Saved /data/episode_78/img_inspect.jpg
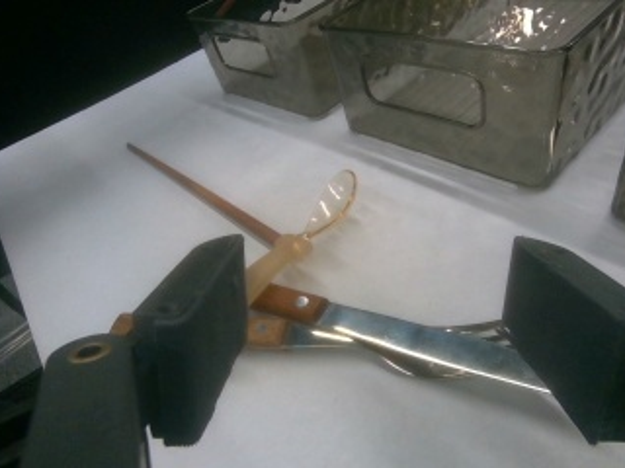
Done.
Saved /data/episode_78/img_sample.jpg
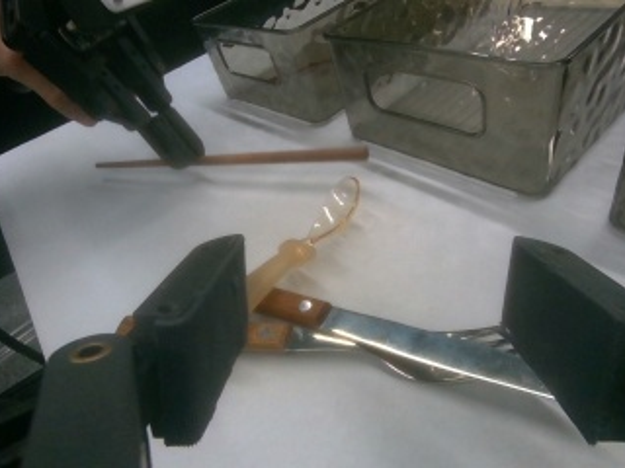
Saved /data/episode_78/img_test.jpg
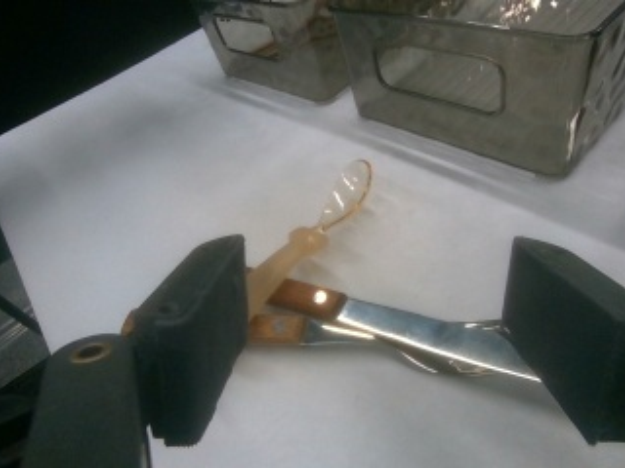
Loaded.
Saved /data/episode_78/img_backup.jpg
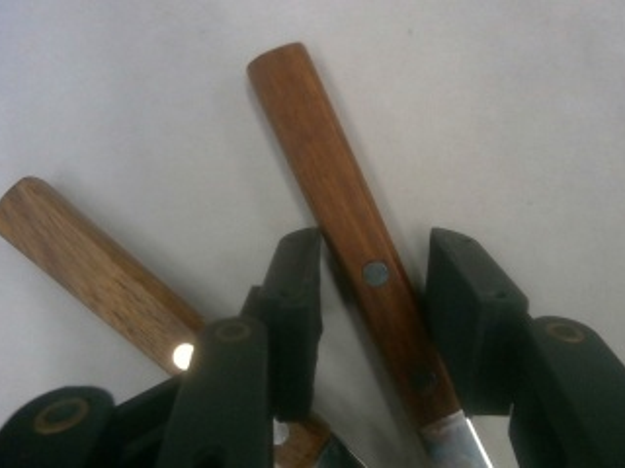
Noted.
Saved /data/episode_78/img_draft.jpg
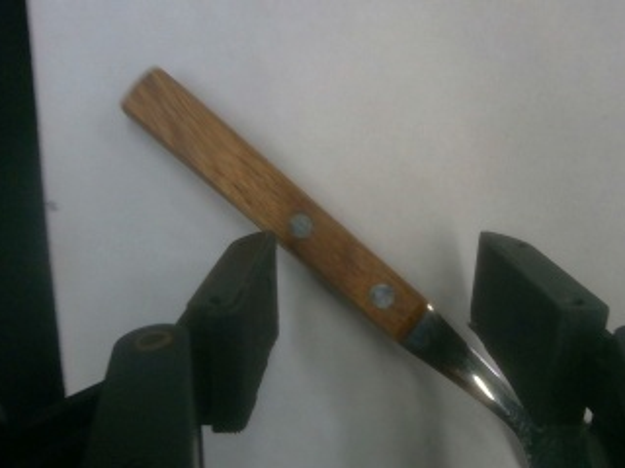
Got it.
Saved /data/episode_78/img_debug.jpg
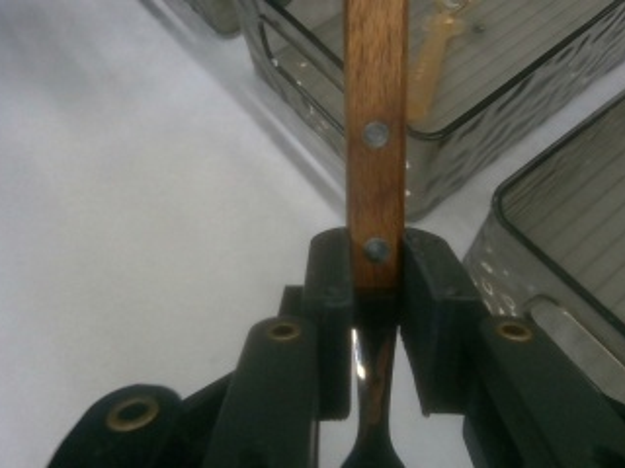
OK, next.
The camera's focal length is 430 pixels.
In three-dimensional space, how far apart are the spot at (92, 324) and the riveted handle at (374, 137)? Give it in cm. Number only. 19.6
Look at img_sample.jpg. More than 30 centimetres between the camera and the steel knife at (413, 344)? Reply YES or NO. NO
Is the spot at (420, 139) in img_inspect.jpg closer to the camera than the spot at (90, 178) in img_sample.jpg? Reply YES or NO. YES
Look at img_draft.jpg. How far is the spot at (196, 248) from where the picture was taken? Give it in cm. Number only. 12.2
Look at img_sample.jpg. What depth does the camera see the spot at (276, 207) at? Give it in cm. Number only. 28.1
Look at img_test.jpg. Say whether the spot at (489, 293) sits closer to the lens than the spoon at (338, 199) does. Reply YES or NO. YES
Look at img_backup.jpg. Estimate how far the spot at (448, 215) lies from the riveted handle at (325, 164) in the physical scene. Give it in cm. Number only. 4.0
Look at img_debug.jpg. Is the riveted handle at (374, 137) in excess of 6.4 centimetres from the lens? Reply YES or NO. YES
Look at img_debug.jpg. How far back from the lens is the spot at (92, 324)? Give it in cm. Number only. 22.1
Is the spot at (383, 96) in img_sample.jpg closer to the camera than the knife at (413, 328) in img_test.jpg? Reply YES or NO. NO
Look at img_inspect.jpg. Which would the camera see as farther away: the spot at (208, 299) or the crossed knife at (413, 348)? crossed knife at (413, 348)
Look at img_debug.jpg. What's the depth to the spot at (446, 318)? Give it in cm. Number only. 7.0
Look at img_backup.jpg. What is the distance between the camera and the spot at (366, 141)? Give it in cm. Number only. 11.3
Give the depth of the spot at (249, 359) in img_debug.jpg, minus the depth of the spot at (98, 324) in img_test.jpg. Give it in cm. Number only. -17.6
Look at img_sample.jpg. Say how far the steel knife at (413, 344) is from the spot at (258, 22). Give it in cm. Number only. 37.8
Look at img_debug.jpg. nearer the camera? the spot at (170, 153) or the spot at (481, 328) spot at (481, 328)
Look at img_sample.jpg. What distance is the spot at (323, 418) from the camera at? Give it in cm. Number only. 17.2
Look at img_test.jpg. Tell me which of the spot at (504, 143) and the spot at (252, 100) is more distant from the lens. spot at (252, 100)
